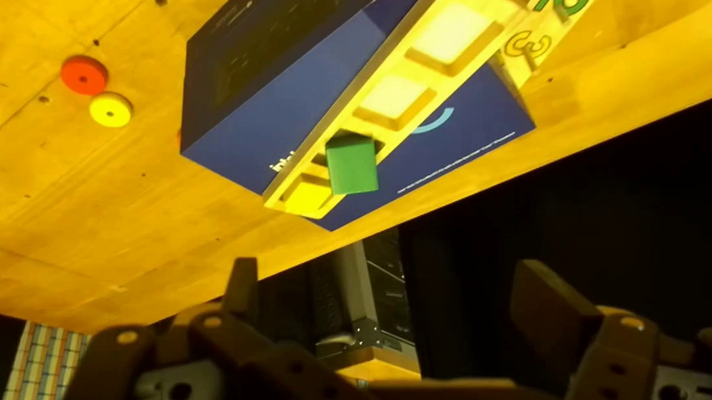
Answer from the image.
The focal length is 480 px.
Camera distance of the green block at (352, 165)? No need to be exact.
Looks like 32 centimeters.
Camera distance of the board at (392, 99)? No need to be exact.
Looks like 30 centimeters.
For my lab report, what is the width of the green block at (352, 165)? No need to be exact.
It measures about 3 centimeters.
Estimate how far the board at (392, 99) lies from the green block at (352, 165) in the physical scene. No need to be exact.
Approximately 5 centimeters.
